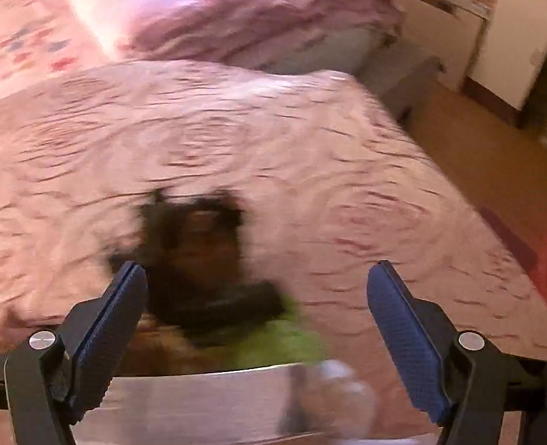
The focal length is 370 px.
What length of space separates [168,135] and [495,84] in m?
1.536

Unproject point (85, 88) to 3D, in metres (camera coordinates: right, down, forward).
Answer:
(-0.218, -0.150, 0.362)

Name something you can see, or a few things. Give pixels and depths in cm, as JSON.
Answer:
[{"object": "rose bedspread", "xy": [195, 149], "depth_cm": 29.3}]

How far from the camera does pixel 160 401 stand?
0.405 ft

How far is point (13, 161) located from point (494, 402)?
0.358 metres

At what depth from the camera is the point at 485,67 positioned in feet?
4.204

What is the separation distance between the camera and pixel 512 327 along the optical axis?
21.6 cm

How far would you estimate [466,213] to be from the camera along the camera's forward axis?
0.274 metres

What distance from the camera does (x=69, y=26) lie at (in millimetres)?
711

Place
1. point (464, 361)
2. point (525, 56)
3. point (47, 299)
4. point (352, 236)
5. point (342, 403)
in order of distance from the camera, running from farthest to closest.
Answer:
point (525, 56)
point (352, 236)
point (47, 299)
point (342, 403)
point (464, 361)

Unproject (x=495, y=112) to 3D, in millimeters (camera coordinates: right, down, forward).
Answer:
(1007, -458, 1374)

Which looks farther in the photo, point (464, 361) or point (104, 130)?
point (104, 130)

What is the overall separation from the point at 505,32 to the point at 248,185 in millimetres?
1451

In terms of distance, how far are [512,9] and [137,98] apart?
1.438 meters

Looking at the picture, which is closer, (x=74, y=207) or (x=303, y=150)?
(x=74, y=207)

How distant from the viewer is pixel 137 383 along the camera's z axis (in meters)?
0.126

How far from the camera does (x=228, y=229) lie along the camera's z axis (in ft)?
0.599

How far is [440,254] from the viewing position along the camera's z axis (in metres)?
0.250
